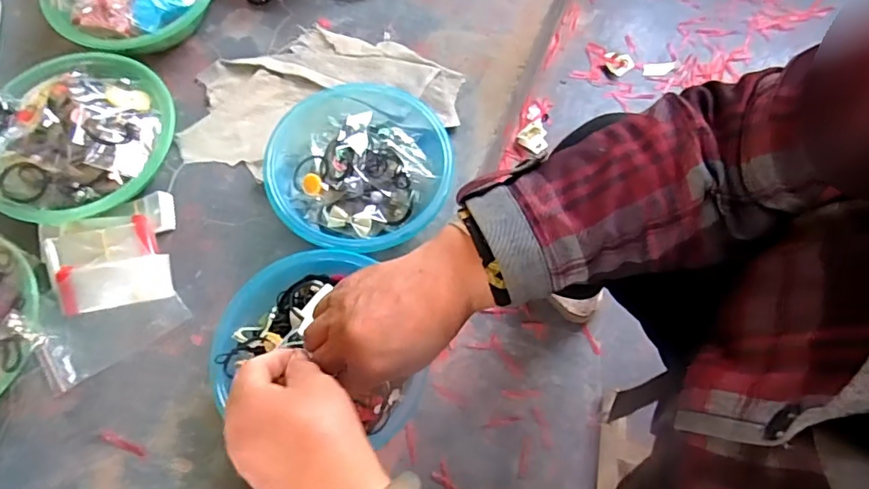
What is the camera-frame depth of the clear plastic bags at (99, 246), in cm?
66.2
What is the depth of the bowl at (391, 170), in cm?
69.4
